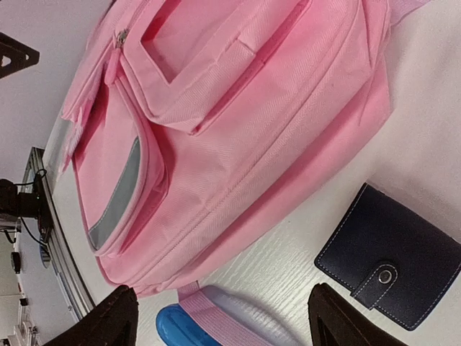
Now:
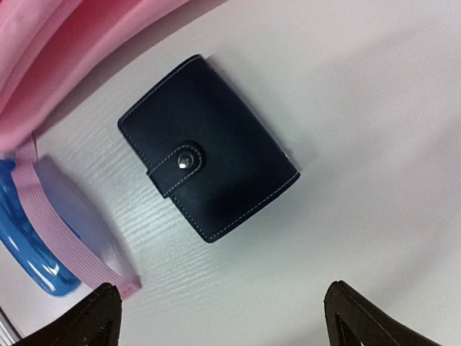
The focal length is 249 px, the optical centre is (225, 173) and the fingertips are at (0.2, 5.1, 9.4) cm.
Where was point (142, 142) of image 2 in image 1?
[342, 272]
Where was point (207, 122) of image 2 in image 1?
[395, 240]
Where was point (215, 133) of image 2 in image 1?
[404, 247]
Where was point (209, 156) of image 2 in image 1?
[402, 266]
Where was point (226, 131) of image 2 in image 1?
[411, 242]
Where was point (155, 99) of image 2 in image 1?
[345, 232]
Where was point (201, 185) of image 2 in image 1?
[400, 291]
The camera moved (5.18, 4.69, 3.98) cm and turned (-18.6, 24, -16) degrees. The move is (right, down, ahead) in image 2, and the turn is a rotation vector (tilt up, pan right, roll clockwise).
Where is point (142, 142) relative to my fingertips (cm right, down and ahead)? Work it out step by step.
Same point in image 1: (342, 272)
Lens distortion: too large to triangulate
Estimated depth ≈ 16.0 cm
Right of the camera ≈ -5.5 cm
Down from the camera ≈ -2.1 cm
From the fingertips = (right, down, depth) − fingertips = (-5.5, -2.1, 16.0) − (0.2, 5.1, 9.4) = (-5.7, -7.2, 6.6) cm
Between the fingers? no
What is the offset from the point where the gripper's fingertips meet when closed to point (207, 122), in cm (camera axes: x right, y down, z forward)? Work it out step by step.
Same point in image 1: (395, 240)
Lens distortion: too large to triangulate
Estimated depth ≈ 15.3 cm
Right of the camera = (x − centre x) × depth ÷ focal length = (207 − 225) × 15.3 ÷ 249 = -1.1 cm
Down from the camera = (y − centre y) × depth ÷ focal length = (122 − 173) × 15.3 ÷ 249 = -3.1 cm
From the fingertips = (right, down, depth) − fingertips = (-1.1, -3.1, 15.3) − (0.2, 5.1, 9.4) = (-1.3, -8.2, 5.9) cm
Between the fingers? no
